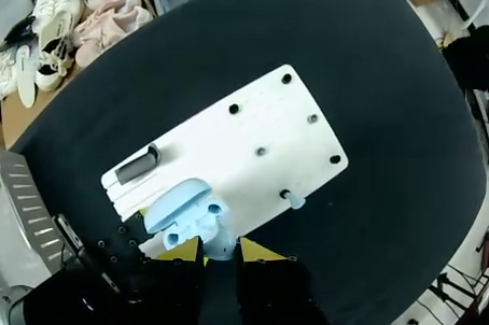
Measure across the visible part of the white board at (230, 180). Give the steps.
Real size ≈ 15.8 cm
Endpoints: (193, 117), (258, 226)
Apparent size = √((258 - 193)² + (226 - 117)²) = 127 px
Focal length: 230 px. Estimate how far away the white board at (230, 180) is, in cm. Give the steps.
Distance = focal length · real size / apparent size = 230 · 15.8 / 127 = 28.6 cm
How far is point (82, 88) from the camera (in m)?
0.296
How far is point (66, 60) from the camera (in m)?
0.526
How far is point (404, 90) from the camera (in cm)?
27.7
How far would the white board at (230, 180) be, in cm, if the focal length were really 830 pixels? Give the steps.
Distance = focal length · real size / apparent size = 830 · 15.8 / 127 = 103.3 cm
